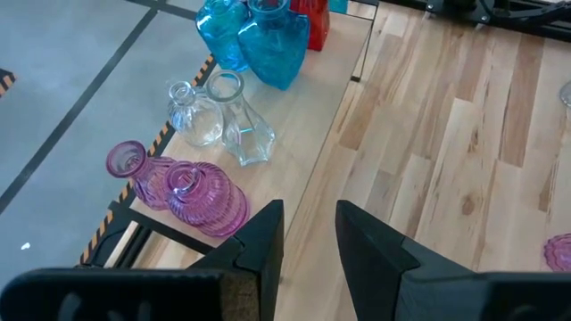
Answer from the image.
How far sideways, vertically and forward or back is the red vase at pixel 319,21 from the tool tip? Right: 1.3 inches; up: 4.1 inches; forward: 13.8 inches.
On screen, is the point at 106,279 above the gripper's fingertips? No.
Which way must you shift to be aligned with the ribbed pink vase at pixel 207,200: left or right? Left.
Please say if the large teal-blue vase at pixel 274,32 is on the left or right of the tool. Left.
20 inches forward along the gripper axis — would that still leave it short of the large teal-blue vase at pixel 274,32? No.
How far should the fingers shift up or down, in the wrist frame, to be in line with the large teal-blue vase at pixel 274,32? Up: 3.3 inches.
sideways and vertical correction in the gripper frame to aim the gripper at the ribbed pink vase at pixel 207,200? Left: 3.2 inches; down: 2.4 inches.
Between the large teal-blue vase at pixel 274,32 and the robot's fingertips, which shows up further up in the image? The large teal-blue vase at pixel 274,32.
